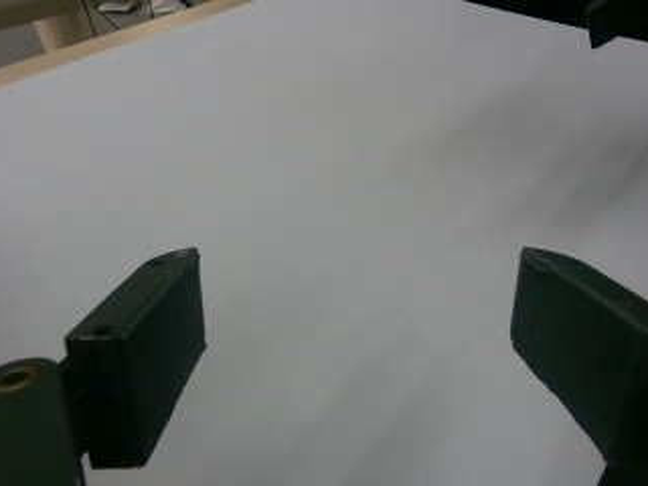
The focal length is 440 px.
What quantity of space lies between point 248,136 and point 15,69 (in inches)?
11.66

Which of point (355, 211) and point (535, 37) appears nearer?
point (355, 211)

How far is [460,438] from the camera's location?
0.590 ft

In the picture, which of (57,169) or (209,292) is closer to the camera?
(209,292)

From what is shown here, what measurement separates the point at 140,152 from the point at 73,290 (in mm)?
122

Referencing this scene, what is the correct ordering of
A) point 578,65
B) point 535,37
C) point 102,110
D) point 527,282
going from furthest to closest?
1. point 535,37
2. point 578,65
3. point 102,110
4. point 527,282

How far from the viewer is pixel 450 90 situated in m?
0.38

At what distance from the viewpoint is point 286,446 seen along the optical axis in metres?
0.18

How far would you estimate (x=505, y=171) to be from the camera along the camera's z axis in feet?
0.99

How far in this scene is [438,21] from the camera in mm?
486

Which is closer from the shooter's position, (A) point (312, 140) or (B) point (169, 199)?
(B) point (169, 199)

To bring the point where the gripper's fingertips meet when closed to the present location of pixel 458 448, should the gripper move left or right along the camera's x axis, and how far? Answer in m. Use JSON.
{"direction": "right", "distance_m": 0.045}

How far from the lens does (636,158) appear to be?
31.3 centimetres

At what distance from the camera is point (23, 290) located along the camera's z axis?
0.23 meters

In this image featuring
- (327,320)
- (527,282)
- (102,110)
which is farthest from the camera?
(102,110)

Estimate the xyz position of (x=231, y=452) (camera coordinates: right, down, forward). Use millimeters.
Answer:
(-37, 84, 174)

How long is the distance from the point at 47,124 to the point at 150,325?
0.34 m

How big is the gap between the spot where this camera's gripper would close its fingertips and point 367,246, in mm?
141

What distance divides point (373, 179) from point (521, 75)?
8.32 inches

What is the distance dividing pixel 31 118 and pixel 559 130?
16.20 inches

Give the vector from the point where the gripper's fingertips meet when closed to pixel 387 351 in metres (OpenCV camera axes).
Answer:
(0.020, 0.043, 0.093)

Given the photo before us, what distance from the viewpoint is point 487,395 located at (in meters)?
0.19

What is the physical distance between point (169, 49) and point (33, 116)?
0.479ft

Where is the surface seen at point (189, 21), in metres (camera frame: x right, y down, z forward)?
(-0.162, -0.267, 0.525)

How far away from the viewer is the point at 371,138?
32.7cm

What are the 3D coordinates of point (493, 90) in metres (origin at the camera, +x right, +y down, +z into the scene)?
(0.147, -0.133, 0.379)

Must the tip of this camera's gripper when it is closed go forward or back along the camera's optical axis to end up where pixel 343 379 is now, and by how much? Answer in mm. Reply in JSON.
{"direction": "forward", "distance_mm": 83}
